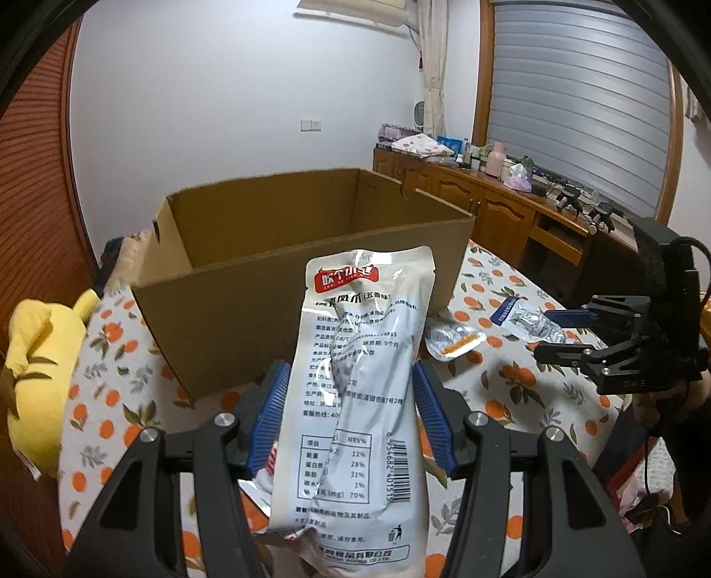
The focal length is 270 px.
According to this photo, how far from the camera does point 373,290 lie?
0.137 metres

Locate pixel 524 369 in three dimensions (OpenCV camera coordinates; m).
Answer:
(0.189, 0.082, 0.252)

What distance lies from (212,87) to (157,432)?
2108 millimetres

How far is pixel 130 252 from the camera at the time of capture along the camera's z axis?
748mm

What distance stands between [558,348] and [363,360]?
17.1 centimetres

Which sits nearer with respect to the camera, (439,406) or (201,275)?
(439,406)

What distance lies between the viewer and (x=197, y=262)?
13.87 inches

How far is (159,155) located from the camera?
4.473 ft

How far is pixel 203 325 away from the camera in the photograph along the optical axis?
0.165 meters

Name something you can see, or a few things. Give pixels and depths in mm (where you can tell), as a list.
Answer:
- open brown cardboard box (249,249): 387 mm
- yellow plush toy (40,369)
- orange strip (453,342): 254 mm

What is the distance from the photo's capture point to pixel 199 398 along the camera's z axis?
0.202 meters

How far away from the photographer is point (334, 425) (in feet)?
0.310

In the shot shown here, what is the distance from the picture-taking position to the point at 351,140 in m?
2.040

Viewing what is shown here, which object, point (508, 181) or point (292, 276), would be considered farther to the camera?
point (508, 181)

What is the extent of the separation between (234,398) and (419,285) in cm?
18.0

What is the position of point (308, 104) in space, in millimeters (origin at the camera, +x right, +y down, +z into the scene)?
(-343, -1449, 1692)

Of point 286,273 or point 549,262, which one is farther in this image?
point 549,262

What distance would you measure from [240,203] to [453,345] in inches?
12.82
